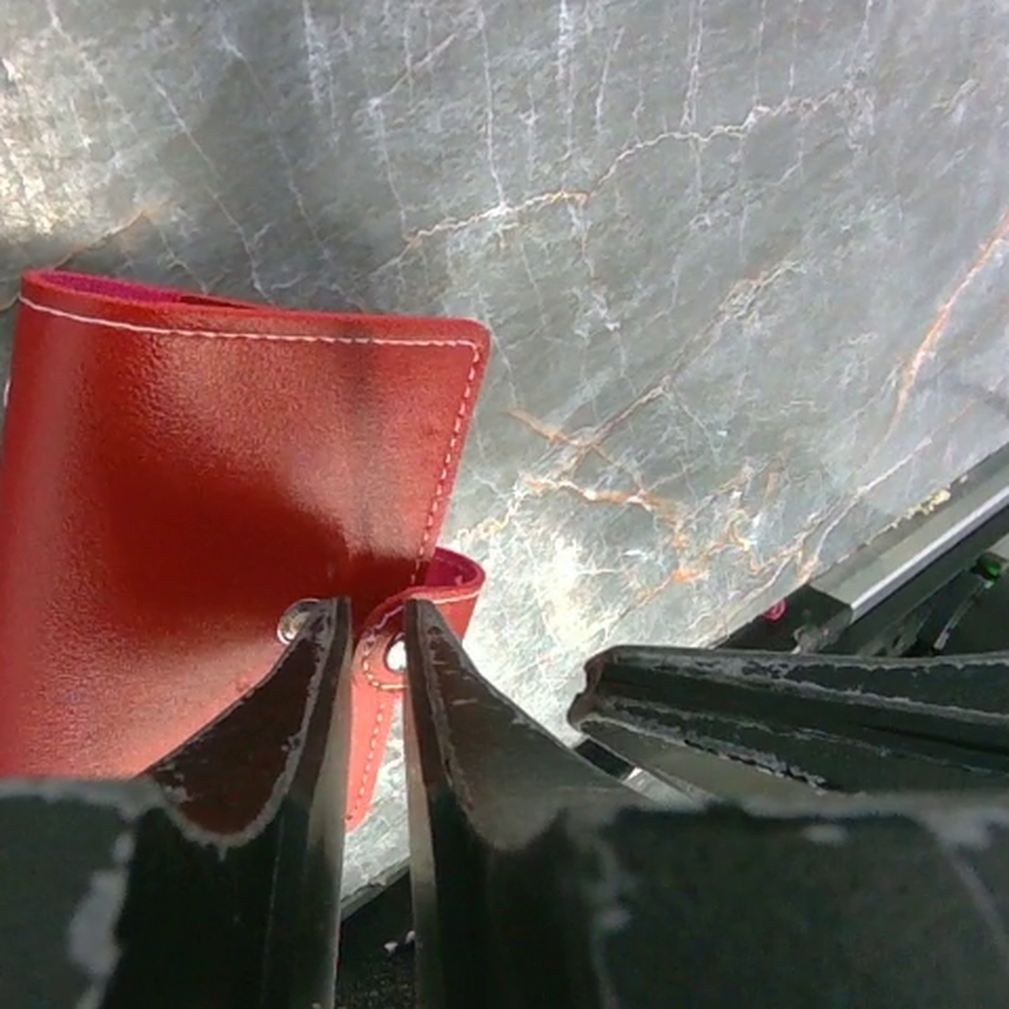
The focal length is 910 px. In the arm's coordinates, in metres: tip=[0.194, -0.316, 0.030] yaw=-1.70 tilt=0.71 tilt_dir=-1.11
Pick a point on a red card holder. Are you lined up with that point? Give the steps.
Red card holder: at (234, 436)
Going straight down, the gripper lands at: (303, 558)
Gap right in the image ≈ -0.020 m
Gap up in the image ≈ 0.037 m
Image right, in the arm's axes = (cos(yaw), sin(yaw)) = (cos(-1.70), sin(-1.70)) = (-0.129, -0.992)
Image up, in the arm's axes = (-sin(yaw), cos(yaw)) = (0.992, -0.129)
Move = gap right × image right + gap up × image up = -0.020 × (-0.129, -0.992) + 0.037 × (0.992, -0.129) = (0.039, 0.015) m
Goal = tip + move = (0.194, -0.316) + (0.039, 0.015) = (0.233, -0.301) m
Length of the move = √(0.039² + 0.015²) = 0.042 m
Lined up (within 0.02 m)? 0.042 ≥ 0.02, so no
